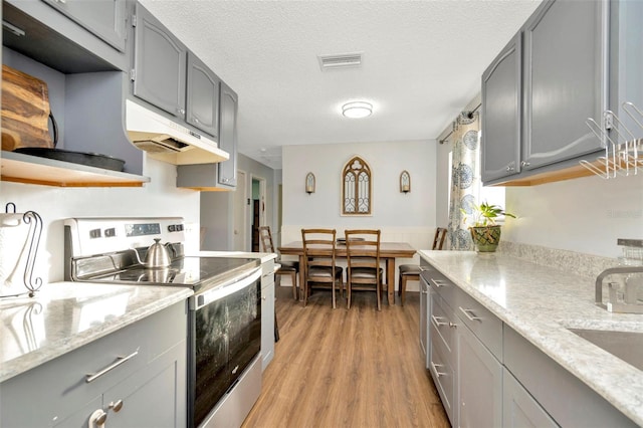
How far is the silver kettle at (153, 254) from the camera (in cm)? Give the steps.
Edges: (138, 262), (167, 248)
Actual span ≈ 18.2 cm
Apparent span = sqrt((167 - 138)^2 + (262 - 248)^2) = 32 px
Focal length ≈ 290 px
Depth = focal length * actual span / apparent span = 290 * 18.2 / 32 = 164.9 cm
